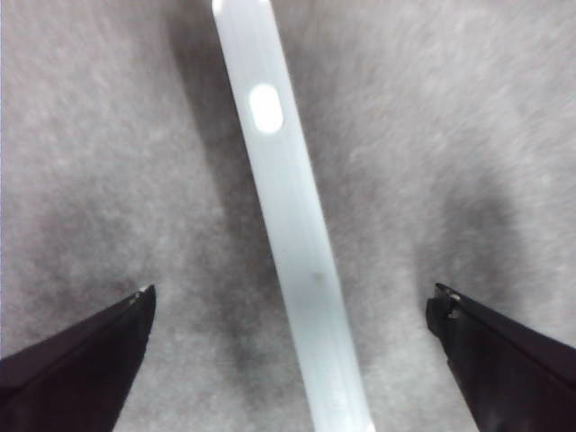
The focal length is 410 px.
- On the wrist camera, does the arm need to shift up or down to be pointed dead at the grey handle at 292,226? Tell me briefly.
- Up, as the camera sees it.
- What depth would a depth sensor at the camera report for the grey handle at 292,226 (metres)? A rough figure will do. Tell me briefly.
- 0.13 meters from the camera.
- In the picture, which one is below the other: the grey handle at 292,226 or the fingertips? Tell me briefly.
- In the picture, the fingertips are below the grey handle at 292,226.
